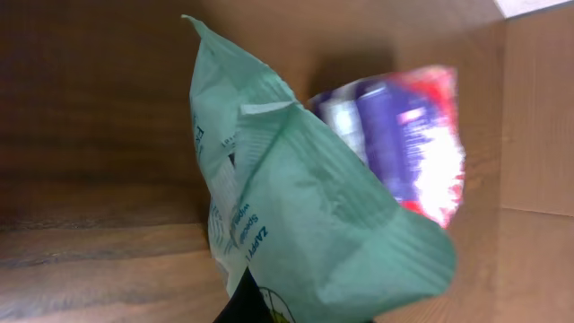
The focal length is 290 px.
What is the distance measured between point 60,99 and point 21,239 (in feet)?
0.170

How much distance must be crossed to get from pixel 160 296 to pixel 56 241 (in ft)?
0.166

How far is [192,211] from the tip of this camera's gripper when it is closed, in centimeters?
6.9

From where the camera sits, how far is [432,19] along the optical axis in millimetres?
361

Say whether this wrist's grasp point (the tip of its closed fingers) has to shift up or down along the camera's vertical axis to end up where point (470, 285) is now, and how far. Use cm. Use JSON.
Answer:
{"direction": "down", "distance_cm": 18.1}

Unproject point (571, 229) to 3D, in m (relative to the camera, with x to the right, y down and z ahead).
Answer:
(0.581, 0.139, 0.584)

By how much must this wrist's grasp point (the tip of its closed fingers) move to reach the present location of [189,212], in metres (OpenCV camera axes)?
(-0.047, -0.009, 0.049)

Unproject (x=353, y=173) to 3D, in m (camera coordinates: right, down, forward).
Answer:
(0.016, 0.003, 0.069)

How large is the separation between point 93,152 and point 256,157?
7.9cm

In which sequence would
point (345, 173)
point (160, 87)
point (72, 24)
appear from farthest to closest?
point (160, 87)
point (72, 24)
point (345, 173)

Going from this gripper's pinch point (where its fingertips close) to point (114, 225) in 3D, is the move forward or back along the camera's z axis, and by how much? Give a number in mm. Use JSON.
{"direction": "forward", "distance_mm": 26}

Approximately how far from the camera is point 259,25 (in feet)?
0.568

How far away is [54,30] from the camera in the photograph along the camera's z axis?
0.106 m

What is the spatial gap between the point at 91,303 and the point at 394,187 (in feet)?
0.528

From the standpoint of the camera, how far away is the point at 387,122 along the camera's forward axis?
0.552 ft

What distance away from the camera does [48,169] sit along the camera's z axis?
0.106 metres

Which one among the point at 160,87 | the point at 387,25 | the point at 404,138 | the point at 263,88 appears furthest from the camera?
the point at 387,25

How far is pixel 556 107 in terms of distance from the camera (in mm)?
581

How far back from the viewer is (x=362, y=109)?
166mm

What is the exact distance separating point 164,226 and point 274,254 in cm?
8.8

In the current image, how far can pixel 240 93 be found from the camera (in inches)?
3.61

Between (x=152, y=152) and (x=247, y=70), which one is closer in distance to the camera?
(x=247, y=70)

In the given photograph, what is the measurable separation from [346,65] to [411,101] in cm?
7.6

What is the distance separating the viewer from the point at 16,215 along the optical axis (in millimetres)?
100

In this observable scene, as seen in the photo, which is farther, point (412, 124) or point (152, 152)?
point (412, 124)

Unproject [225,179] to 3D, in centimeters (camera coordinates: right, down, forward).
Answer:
(-1.8, 0.6, 8.9)

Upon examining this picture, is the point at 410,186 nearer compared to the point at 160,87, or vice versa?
the point at 160,87
